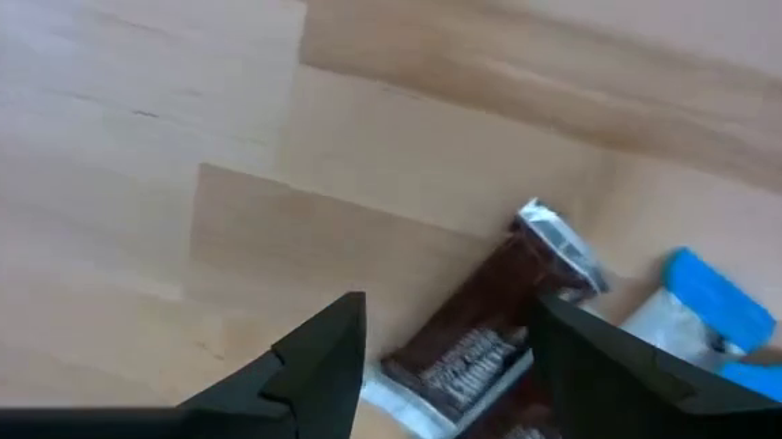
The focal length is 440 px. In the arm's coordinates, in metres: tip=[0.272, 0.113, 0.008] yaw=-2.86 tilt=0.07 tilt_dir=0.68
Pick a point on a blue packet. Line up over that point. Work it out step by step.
Blue packet: at (716, 309)
Going straight down, the gripper lands at: (460, 298)
Offset right in the picture ≈ 0.067 m
Offset up in the picture ≈ -0.002 m
Picture right, in the arm's axes = (cos(yaw), sin(yaw)) = (cos(-2.86), sin(-2.86)) = (-0.961, -0.278)
Picture up, in the arm's axes = (-sin(yaw), cos(yaw)) = (0.278, -0.961)
Move = offset right × picture right + offset up × picture up = 0.067 × (-0.961, -0.278) + (-0.002) × (0.278, -0.961) = (-0.065, -0.017) m
Target = tip + move = (0.272, 0.113) + (-0.065, -0.017) = (0.207, 0.096) m
Distance to move = √((-0.065)² + (-0.017)²) = 0.067 m
Already lined up (within 0.02 m)? 0.067 ≥ 0.02, so no
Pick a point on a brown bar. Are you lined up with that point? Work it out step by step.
Brown bar: at (478, 341)
Going straight down, the gripper lands at: (460, 298)
Offset right in the picture ≈ 0.005 m
Offset up in the picture ≈ -0.011 m
Picture right, in the arm's axes = (cos(yaw), sin(yaw)) = (cos(-2.86), sin(-2.86)) = (-0.961, -0.278)
Picture up, in the arm's axes = (-sin(yaw), cos(yaw)) = (0.278, -0.961)
Move = offset right × picture right + offset up × picture up = 0.005 × (-0.961, -0.278) + (-0.011) × (0.278, -0.961) = (-0.008, 0.009) m
Target = tip + move = (0.272, 0.113) + (-0.008, 0.009) = (0.264, 0.122) m
Distance to move = √((-0.008)² + 0.009²) = 0.012 m
Lined up (within 0.02 m)? 0.012 < 0.02, so yes
